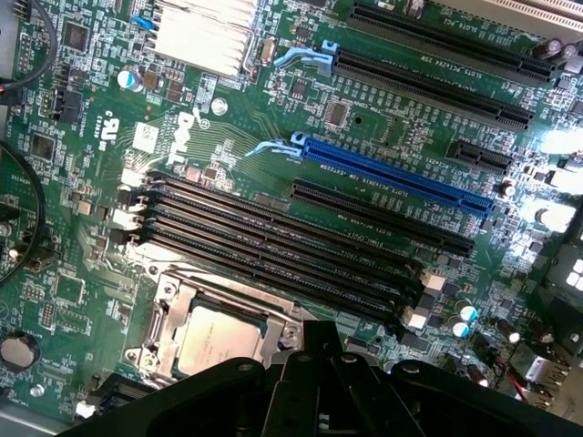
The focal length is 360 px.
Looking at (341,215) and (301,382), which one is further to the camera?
(341,215)

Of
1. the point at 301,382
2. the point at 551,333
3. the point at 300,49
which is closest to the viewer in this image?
the point at 301,382

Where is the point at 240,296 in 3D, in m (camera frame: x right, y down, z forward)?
(-0.027, 0.039, 0.190)

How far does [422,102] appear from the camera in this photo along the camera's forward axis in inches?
6.38

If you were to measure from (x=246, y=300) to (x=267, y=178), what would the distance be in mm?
65

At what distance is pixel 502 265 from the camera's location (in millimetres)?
175

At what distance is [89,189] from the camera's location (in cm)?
18.7

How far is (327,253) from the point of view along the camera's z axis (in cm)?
17.9

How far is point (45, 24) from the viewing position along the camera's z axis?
17.0 centimetres

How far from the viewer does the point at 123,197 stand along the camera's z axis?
16.6 cm

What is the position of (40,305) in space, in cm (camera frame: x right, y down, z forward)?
(-14.5, 4.8, 20.5)

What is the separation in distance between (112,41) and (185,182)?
0.248 feet

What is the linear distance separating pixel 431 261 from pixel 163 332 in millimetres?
146

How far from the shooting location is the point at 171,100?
173 mm

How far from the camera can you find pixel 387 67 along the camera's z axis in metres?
0.152

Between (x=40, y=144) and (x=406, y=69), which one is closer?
(x=406, y=69)

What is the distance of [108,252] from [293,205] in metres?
0.105

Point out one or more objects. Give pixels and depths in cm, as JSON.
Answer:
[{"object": "cpu", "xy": [214, 341], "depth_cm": 19.0}, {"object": "green motherboard", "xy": [229, 174], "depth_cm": 17.8}, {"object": "finned heatsink", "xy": [205, 31], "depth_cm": 15.8}]
